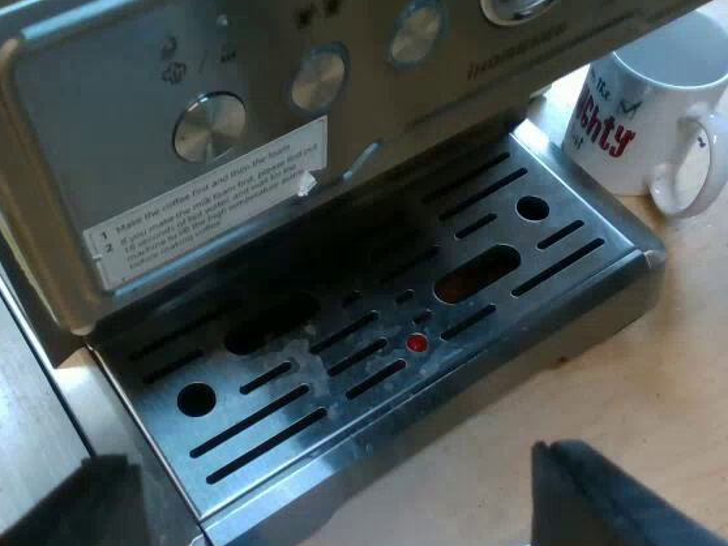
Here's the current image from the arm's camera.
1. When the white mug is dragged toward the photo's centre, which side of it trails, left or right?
right
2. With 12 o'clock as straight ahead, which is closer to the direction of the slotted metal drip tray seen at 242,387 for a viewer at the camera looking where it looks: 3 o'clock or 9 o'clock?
9 o'clock
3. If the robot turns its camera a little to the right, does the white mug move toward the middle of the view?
yes
